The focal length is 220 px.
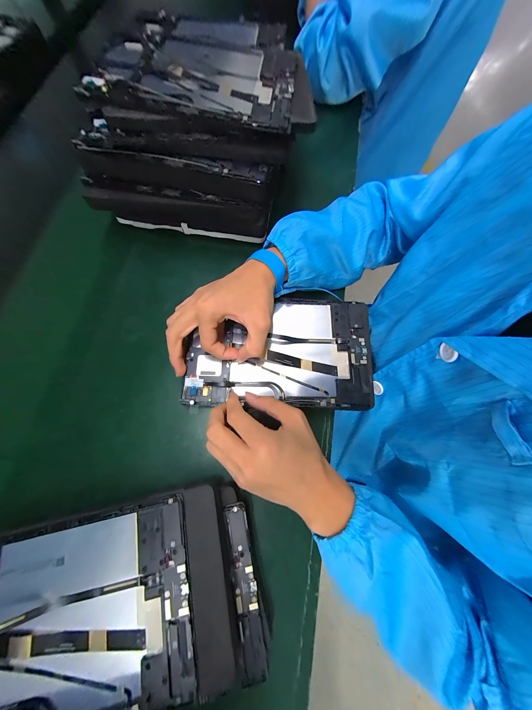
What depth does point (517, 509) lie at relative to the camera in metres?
0.142

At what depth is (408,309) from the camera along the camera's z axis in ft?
0.917

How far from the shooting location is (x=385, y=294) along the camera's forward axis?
1.068 ft

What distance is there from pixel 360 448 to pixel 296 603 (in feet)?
0.647

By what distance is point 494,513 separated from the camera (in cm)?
15.3

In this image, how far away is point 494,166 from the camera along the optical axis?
0.205 metres

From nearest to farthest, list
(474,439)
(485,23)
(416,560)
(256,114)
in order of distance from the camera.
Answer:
(474,439) → (416,560) → (256,114) → (485,23)

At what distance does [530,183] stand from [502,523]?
0.265 metres

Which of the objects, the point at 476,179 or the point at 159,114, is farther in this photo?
the point at 159,114

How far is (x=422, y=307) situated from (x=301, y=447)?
20.6 centimetres

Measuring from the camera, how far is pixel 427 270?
0.262 metres

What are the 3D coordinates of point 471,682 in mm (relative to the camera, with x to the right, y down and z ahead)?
(174, 277, 190)

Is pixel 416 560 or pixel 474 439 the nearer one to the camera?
pixel 474 439

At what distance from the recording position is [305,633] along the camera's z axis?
0.245m

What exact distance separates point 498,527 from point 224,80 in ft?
1.689

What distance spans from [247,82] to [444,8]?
447 millimetres

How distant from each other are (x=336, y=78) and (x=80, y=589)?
32.99 inches

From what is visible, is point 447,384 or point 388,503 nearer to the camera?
point 447,384

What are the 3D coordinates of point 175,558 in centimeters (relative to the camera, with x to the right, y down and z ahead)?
(-8.5, 19.1, 21.2)

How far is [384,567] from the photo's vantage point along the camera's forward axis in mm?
200

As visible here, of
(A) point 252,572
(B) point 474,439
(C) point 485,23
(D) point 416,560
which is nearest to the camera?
(B) point 474,439

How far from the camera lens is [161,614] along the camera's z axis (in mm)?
200

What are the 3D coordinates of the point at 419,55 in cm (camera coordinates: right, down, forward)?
(30.7, -59.7, 44.9)
